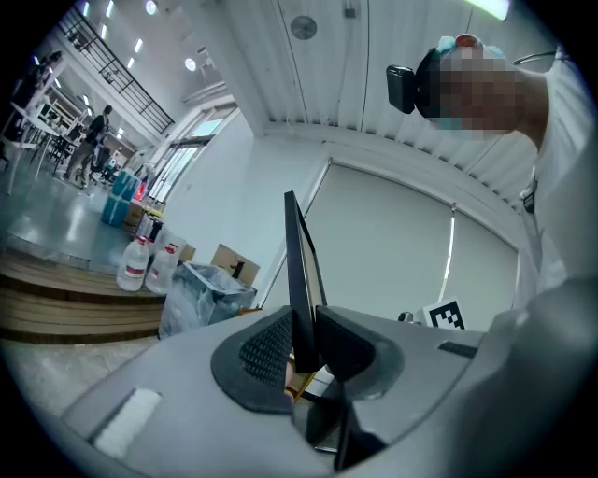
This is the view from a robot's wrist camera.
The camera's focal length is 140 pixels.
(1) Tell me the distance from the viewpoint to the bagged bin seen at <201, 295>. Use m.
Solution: 0.761 m.
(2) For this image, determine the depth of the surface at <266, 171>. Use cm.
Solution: 164.6 cm.
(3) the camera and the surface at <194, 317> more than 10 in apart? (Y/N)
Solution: Y.
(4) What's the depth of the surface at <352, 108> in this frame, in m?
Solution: 1.202 m.
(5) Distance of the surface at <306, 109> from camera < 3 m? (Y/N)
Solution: Y.
